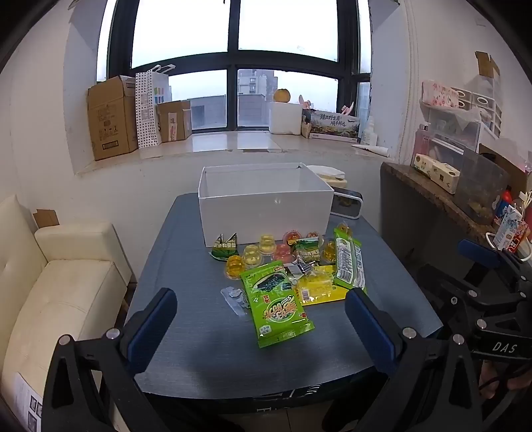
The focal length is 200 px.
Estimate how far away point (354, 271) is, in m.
0.345
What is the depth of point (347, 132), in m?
0.965
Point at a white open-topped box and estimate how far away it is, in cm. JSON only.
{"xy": [264, 213], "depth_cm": 41.3}
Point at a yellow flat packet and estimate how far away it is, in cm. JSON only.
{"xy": [319, 289], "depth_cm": 32.9}
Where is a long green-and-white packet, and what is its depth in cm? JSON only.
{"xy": [347, 263], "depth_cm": 35.4}
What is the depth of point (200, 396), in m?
0.189
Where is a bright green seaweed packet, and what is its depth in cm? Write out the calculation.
Position in the image: (276, 306)
Edge pixels: (250, 310), (297, 294)
Apparent span = √((297 - 250)² + (310 - 294)²) = 50 px
Physical span ≈ 7.3 cm
Distance from the camera = focal length · physical span / apparent span = 200 · 7.3 / 50 = 29.2 cm
